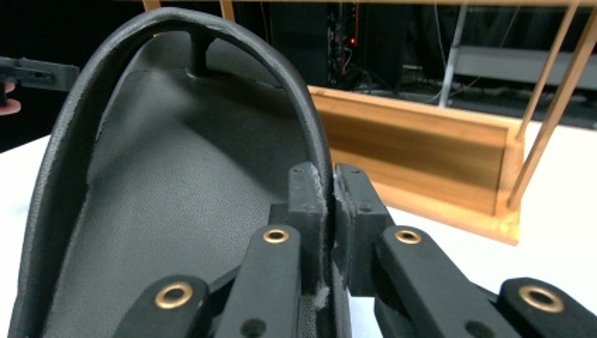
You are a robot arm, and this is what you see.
The distance from the camera to the point at (435, 179) is 0.321 metres.
Going straight from the point at (580, 52) to the point at (190, 230) covers 0.256 metres.
Measured in 3D, the distance from the point at (171, 203) to the point at (100, 204) is 0.040 metres.
In this photo, of the point at (580, 52) and the point at (190, 230), the more distant one is the point at (580, 52).
Seen from the camera, the point at (342, 68) lies at a depth of 2.113 metres.
